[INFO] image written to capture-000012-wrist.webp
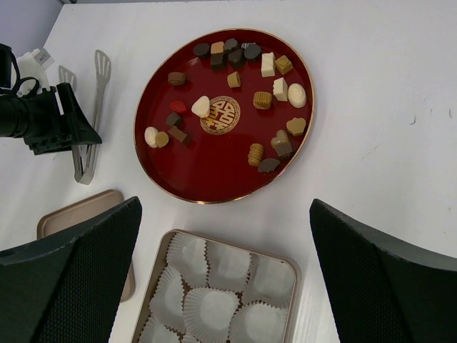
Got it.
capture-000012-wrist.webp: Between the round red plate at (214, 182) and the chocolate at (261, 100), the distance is 14.1 cm.
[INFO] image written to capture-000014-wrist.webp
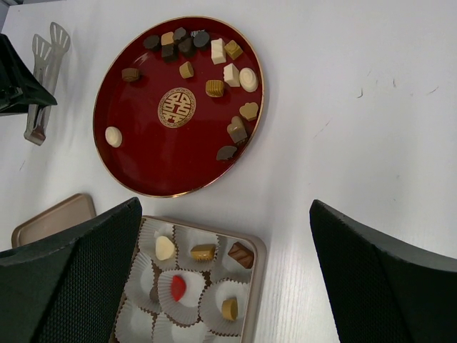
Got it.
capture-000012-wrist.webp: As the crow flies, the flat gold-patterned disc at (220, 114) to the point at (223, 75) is 7.6 cm.
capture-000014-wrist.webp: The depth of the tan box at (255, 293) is 34.9 cm.
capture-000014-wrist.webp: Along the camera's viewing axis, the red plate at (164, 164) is 44.7 cm out.
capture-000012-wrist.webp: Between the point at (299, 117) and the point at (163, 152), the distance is 22.6 cm.
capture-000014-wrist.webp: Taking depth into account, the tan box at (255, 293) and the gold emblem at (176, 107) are 30.5 cm apart.
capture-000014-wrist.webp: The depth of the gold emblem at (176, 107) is 46.0 cm.
